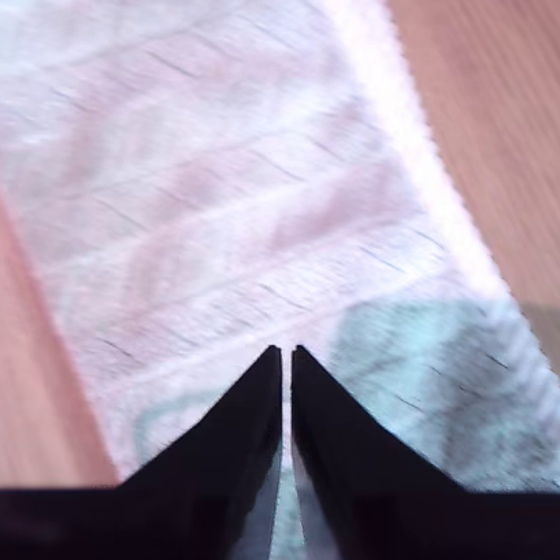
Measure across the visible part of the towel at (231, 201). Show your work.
Actual span: about 14.0 cm
Edges: (40, 284), (425, 119)
Span in the image = sqrt((425 - 40)^2 + (284 - 119)^2) = 419 px
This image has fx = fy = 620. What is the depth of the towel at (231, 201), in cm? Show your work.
Distance from the camera = focal length * actual span / span in the image = 620 * 14.0 / 419 = 20.7 cm
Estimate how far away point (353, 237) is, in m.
0.205
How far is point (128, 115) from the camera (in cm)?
20.7
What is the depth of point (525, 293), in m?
0.207
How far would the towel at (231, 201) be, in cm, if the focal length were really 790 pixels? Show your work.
Distance from the camera = focal length * actual span / span in the image = 790 * 14.0 / 419 = 26.4 cm
